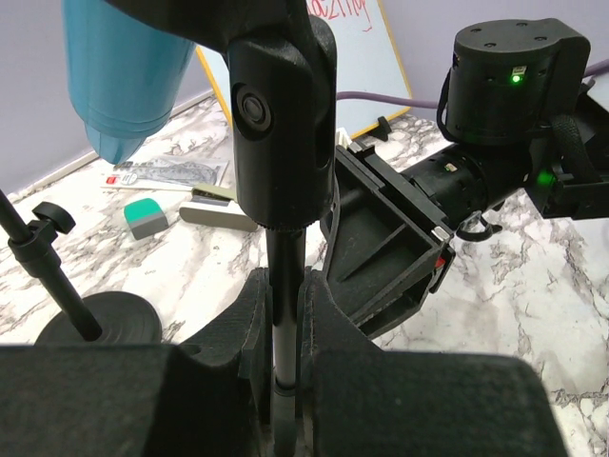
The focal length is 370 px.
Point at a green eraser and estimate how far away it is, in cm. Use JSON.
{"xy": [145, 216], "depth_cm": 45.8}
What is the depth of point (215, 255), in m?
0.442
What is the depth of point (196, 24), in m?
0.073
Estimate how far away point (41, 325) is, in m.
0.372
